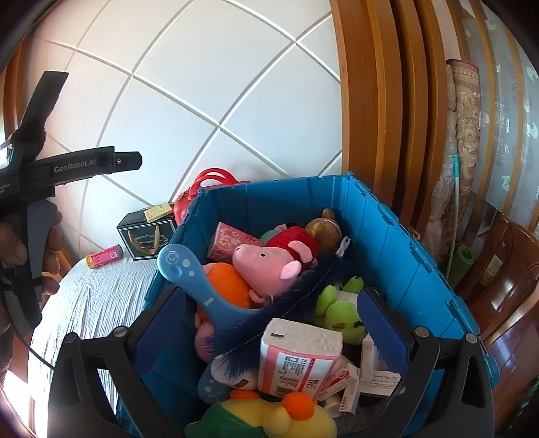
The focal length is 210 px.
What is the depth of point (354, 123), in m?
0.593
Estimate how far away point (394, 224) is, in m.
0.313
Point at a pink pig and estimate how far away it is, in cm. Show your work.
Pixel: (270, 271)
Endpoints: (258, 246), (282, 293)
Span in pixels = sqrt((282 - 258)**2 + (293 - 246)**2) = 53 px
Physical span ~ 8.8 cm
Depth = focal length * physical span / span in pixels = 210 * 8.8 / 53 = 34.9 cm
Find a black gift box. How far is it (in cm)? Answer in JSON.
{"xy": [137, 233], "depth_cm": 69.7}
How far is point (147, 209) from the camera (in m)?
0.762
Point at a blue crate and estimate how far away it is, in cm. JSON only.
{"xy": [391, 262], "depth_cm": 32.0}
